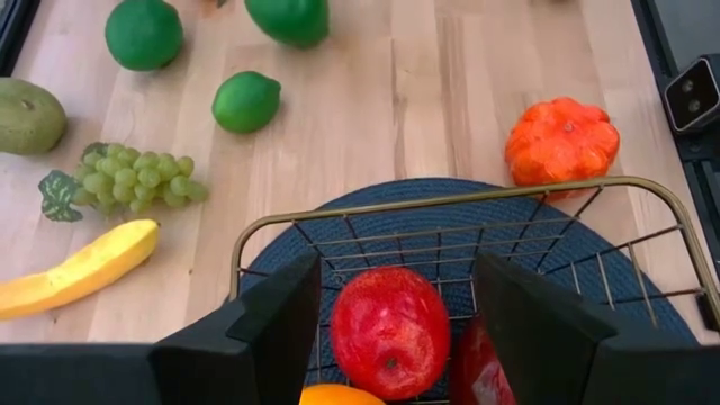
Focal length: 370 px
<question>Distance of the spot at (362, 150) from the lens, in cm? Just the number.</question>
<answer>34.6</answer>
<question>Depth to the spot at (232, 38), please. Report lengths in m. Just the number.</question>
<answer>0.423</answer>
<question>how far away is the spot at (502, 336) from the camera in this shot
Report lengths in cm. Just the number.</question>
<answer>8.8</answer>
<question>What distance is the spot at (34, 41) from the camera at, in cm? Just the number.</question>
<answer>48.3</answer>
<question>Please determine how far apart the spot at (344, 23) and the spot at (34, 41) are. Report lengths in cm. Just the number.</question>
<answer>42.8</answer>
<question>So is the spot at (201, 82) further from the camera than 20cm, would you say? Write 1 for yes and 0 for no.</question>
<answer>1</answer>
